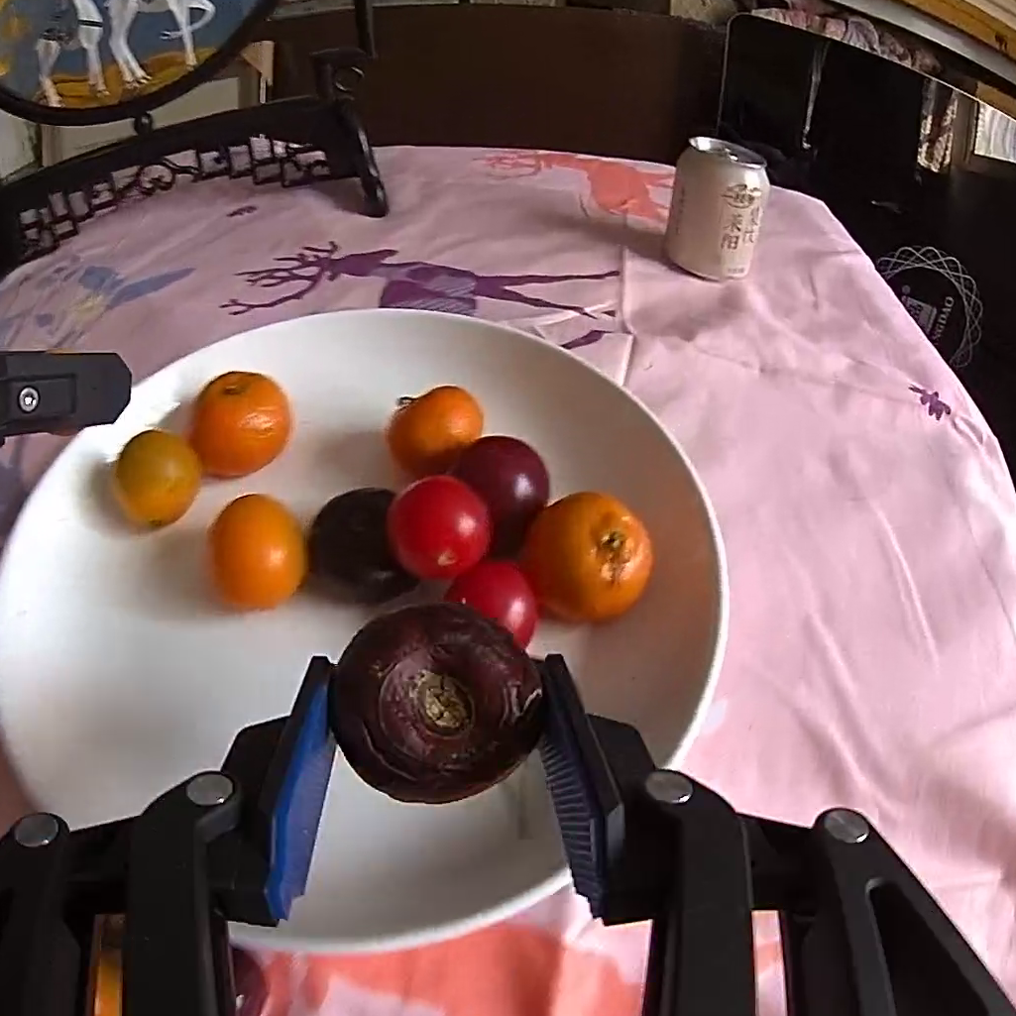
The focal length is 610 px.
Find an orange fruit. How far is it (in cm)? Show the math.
Location: (585, 554)
Edge pixels: (561, 500), (617, 615)
Size in pixels = sqrt((617 - 561)**2 + (615 - 500)**2) = 128 px
Real size ~ 3.9 cm
Distance = focal length * real size / size in pixels = 610 * 3.9 / 128 = 18.6 cm
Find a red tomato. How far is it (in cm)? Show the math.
Location: (436, 522)
Edge pixels: (393, 553), (483, 501)
Size in pixels = sqrt((483 - 393)**2 + (553 - 501)**2) = 104 px
Real size ~ 3.0 cm
Distance = focal length * real size / size in pixels = 610 * 3.0 / 104 = 17.6 cm
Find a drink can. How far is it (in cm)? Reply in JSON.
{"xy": [723, 182], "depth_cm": 31.0}
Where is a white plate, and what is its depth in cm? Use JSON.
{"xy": [122, 679], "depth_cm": 18.7}
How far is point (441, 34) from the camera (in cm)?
84.2
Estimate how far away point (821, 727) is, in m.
0.169
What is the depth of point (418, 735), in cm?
10.3
